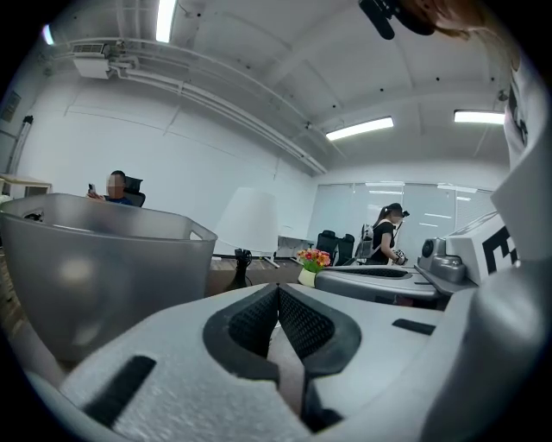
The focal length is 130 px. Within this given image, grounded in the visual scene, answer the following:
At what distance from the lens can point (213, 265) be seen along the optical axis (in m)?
2.085

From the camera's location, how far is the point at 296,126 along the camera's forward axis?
9.254ft

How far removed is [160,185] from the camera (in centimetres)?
171.5

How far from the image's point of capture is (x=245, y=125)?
6.827ft

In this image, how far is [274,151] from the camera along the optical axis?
9.602ft

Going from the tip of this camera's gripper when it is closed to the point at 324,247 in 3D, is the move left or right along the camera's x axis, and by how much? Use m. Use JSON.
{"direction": "right", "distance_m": 1.123}

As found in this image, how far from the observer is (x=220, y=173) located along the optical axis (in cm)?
229.0

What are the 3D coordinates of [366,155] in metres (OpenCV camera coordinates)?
(2.174, -1.544, 2.493)

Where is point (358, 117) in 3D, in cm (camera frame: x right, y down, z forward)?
(178.6, -221.4, 204.8)

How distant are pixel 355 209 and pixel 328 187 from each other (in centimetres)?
99.5

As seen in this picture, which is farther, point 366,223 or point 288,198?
point 288,198

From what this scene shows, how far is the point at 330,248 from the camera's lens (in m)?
2.678

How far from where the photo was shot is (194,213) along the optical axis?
6.963 ft

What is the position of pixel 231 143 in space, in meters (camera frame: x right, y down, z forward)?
(-0.870, -1.561, 2.315)

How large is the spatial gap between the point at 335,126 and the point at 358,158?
0.950m

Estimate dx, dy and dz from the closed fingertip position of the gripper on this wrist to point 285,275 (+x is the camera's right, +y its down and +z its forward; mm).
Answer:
(48, 246, 565)

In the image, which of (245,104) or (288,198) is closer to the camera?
(245,104)

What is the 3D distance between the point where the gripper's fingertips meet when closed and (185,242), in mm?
135

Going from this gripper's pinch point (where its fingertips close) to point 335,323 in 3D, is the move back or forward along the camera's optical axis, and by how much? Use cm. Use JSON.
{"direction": "back", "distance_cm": 5.9}

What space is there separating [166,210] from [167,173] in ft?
2.024

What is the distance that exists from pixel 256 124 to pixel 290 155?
136.5 cm

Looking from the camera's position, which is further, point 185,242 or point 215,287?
point 215,287

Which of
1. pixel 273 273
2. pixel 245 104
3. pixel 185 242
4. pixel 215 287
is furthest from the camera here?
pixel 245 104

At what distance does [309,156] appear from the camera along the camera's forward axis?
2.788 m

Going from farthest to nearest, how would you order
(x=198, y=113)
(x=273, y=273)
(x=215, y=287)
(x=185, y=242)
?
(x=198, y=113)
(x=273, y=273)
(x=215, y=287)
(x=185, y=242)

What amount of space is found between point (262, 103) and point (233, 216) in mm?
3208

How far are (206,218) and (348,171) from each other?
3.375 meters
